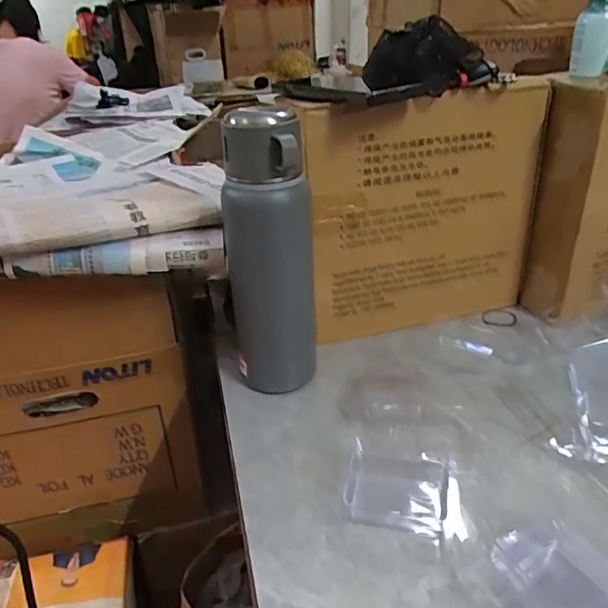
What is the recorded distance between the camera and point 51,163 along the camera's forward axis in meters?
0.874

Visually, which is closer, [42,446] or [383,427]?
[383,427]

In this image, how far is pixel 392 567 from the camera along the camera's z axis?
1.243 ft

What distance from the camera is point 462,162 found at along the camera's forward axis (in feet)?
1.913

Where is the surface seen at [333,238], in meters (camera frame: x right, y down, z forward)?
(0.032, -0.071, 0.579)

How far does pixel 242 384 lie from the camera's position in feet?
1.885

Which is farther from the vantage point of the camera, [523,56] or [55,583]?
[523,56]

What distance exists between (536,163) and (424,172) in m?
0.142

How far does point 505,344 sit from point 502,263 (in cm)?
10.1

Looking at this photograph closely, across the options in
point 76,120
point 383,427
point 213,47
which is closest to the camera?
point 383,427

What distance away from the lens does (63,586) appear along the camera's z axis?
668 mm

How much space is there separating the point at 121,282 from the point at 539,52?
64.4 cm

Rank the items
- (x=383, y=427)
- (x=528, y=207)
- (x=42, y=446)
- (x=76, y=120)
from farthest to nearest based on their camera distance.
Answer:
(x=76, y=120), (x=42, y=446), (x=528, y=207), (x=383, y=427)

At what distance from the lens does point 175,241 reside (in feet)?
1.755

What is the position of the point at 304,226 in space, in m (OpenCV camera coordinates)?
(0.000, -0.070, 0.480)

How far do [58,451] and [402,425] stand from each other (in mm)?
478

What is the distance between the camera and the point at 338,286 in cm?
60.9

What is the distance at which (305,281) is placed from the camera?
519 mm

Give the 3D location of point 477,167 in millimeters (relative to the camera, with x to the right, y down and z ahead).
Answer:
(192, -151, 591)

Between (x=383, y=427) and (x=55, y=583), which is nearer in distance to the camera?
(x=383, y=427)

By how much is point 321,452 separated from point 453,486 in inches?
4.76

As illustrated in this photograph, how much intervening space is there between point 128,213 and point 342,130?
22.3 cm

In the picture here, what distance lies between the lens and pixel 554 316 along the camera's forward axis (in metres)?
0.638
